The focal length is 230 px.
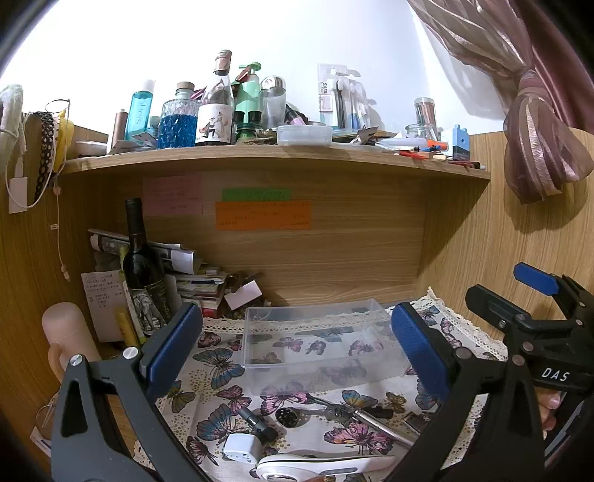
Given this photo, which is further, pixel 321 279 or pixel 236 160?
pixel 321 279

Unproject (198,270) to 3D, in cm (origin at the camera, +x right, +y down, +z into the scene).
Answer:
(-20.0, 6.3, 42.8)

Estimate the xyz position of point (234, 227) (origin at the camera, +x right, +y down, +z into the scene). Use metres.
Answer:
(-0.134, -0.026, 0.480)

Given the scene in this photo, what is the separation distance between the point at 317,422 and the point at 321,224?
395 millimetres

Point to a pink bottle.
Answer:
(65, 333)

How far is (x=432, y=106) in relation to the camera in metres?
0.41

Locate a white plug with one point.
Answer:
(241,451)

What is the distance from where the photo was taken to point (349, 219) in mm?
517

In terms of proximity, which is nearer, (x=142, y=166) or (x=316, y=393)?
(x=142, y=166)

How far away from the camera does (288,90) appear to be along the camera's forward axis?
44.3 centimetres

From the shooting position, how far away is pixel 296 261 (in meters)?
0.52

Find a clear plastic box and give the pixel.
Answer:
[315, 343]

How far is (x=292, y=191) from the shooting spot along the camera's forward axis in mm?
481

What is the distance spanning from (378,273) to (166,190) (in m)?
0.55

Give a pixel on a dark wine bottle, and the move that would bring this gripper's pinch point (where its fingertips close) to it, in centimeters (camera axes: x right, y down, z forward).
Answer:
(143,274), offset (-23.3, 1.8, 15.5)

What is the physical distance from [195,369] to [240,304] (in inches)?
6.42

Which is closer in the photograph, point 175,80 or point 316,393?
point 316,393

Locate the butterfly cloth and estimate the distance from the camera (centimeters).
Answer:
(219, 370), 31.9 centimeters

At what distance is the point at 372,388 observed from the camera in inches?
11.39

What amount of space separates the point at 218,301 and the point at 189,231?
17.1 centimetres

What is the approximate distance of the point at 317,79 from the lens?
0.39 metres

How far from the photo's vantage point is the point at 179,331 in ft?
0.26

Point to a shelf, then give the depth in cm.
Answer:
(274, 155), 25.4 cm
